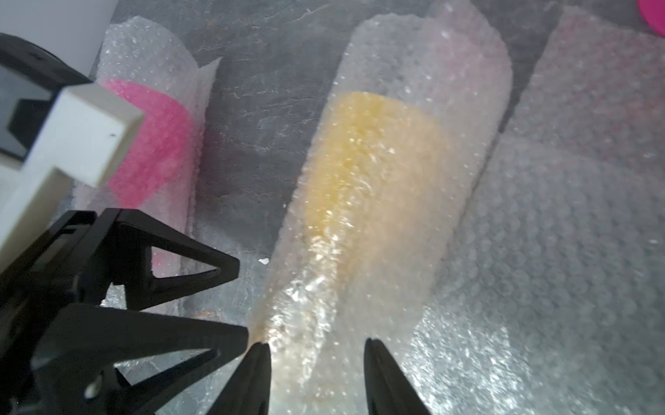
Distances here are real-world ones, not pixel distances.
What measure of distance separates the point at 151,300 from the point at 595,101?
31.7cm

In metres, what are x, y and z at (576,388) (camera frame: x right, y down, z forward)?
(0.139, 0.097, 0.155)

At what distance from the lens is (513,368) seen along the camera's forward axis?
0.166 m

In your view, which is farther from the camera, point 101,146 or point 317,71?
point 317,71

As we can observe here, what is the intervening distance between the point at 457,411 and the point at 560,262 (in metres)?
0.110

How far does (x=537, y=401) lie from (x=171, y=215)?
0.332 metres

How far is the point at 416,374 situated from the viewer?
0.183 m

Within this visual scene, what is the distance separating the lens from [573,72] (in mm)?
184

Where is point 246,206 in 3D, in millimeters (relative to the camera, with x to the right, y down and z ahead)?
(-90, -1, 261)

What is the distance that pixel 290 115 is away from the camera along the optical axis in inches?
10.31

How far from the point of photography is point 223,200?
27.3 centimetres

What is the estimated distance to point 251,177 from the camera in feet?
0.873

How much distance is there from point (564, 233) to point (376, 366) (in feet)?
0.527

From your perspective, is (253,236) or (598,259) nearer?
(598,259)

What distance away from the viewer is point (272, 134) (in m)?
0.265

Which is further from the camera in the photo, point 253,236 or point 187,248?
point 253,236

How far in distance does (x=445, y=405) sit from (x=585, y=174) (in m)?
0.165

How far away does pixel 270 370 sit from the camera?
99mm

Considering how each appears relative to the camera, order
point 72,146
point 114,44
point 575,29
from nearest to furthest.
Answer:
point 72,146 → point 575,29 → point 114,44

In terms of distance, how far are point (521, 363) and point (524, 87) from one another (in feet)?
0.571

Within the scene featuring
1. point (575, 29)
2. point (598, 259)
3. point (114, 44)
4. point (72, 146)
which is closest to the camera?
point (72, 146)

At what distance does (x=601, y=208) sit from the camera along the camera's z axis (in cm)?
16.5

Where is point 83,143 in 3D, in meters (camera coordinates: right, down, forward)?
(-0.092, -0.022, 0.089)
